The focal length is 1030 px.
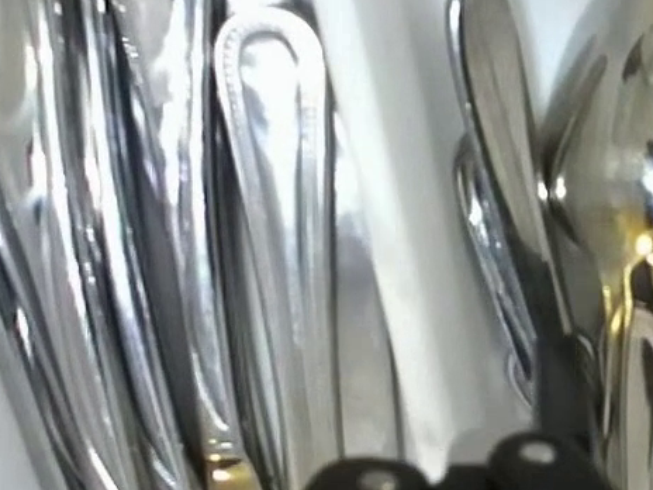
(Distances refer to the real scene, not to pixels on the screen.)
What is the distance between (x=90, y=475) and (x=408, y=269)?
0.086 m

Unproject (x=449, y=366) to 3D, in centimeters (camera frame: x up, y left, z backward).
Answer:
(-2.2, -2.2, -18.6)

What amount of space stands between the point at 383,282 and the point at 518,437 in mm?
57

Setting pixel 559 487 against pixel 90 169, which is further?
pixel 90 169

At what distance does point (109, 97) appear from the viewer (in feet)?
0.681

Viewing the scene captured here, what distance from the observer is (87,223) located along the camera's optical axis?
0.696ft

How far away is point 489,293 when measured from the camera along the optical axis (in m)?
0.210

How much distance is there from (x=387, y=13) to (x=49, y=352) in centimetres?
9.5

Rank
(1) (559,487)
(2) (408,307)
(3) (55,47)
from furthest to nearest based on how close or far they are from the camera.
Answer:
1. (3) (55,47)
2. (2) (408,307)
3. (1) (559,487)

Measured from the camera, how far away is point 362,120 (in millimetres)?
172

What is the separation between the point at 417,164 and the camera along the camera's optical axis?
188 mm

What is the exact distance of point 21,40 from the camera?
8.02 inches

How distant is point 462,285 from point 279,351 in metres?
0.040

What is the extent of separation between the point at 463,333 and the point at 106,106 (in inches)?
3.10

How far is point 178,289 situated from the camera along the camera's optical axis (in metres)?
0.217

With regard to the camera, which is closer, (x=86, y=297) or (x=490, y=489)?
(x=490, y=489)

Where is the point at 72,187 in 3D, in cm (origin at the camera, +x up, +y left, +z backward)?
(1.0, 4.6, -21.0)

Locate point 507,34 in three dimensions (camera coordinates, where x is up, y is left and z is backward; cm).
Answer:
(4.1, -3.5, -20.3)

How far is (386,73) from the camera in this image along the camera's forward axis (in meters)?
0.178

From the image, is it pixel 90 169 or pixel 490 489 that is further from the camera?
pixel 90 169

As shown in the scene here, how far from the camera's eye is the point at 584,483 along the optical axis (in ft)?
0.370

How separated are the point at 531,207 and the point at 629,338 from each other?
3.5 centimetres

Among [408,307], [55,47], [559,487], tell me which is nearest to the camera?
[559,487]
